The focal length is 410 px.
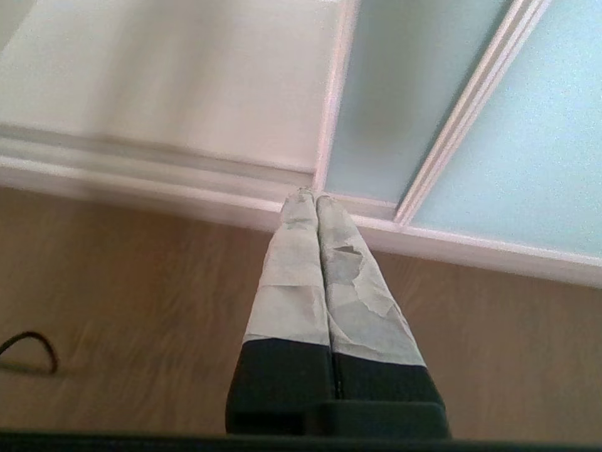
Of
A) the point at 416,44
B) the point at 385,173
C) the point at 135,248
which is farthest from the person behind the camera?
the point at 135,248

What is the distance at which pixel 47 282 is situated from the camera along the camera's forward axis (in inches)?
26.82

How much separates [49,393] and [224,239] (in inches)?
14.71

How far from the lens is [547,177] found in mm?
534

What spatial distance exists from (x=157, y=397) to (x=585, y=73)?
2.228 ft

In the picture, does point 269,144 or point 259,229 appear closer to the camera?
point 269,144

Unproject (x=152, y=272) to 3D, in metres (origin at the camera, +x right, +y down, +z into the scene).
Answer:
(-0.265, 0.082, 0.703)

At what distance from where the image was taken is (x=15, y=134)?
0.73 metres

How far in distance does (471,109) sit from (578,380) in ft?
1.68

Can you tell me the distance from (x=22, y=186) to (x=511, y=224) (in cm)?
87.8

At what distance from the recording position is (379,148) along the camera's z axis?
0.54 m

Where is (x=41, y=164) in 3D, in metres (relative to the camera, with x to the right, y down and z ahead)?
(-0.472, -0.112, 0.702)

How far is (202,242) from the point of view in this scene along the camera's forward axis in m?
0.73

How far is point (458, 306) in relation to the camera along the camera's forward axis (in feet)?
2.35

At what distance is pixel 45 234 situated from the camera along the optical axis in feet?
2.36

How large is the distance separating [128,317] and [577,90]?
0.68 metres

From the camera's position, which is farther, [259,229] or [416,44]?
[259,229]

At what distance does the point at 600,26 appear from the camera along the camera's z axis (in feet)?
1.15

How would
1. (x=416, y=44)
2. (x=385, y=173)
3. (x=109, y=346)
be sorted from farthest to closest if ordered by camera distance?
(x=109, y=346) > (x=385, y=173) > (x=416, y=44)

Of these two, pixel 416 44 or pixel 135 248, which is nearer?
pixel 416 44

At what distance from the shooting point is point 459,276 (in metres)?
0.74

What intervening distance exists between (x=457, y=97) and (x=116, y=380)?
0.63 metres

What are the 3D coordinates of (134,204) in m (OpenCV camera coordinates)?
(-0.316, -0.041, 0.748)
